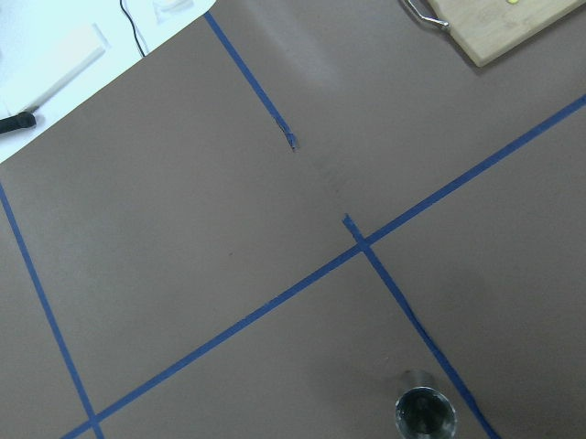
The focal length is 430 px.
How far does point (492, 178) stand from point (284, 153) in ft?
0.801

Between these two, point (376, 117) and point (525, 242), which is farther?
point (376, 117)

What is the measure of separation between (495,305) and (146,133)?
0.488 m

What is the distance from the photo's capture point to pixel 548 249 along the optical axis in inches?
17.60

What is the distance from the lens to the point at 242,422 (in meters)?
0.488

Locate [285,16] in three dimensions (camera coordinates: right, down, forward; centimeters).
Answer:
(-1.1, -27.6, 57.3)

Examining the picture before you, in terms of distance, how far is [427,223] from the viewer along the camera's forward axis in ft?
1.578

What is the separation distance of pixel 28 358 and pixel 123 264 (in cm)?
18.2

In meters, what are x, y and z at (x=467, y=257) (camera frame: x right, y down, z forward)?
(0.190, 0.039, 0.465)

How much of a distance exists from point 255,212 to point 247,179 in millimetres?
45

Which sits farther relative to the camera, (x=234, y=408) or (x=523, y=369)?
(x=234, y=408)

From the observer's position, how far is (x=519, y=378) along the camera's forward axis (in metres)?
0.431

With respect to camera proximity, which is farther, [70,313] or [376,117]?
[70,313]

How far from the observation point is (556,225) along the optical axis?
450 mm

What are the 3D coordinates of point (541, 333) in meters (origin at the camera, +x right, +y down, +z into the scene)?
(0.254, 0.114, 0.434)

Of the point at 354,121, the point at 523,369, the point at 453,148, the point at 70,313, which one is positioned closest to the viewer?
the point at 523,369

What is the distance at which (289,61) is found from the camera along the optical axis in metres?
0.559

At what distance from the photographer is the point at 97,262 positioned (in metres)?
0.569

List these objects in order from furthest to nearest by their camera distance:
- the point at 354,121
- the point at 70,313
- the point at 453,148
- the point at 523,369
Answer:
1. the point at 70,313
2. the point at 354,121
3. the point at 453,148
4. the point at 523,369

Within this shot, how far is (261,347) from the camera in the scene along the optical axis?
498 millimetres

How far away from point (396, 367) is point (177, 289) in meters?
0.278

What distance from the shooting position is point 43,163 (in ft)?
2.035

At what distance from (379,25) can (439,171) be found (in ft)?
0.680
